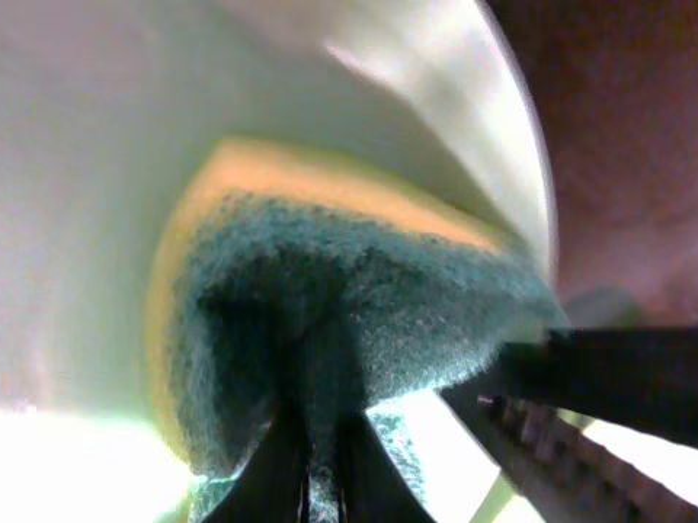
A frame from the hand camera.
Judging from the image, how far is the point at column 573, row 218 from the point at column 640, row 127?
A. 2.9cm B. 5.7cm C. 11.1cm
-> A
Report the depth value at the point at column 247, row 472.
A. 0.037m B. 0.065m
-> B
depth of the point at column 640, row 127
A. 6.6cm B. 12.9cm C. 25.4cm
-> B
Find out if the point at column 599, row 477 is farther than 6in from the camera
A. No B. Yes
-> A
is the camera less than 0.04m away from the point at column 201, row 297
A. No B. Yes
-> A
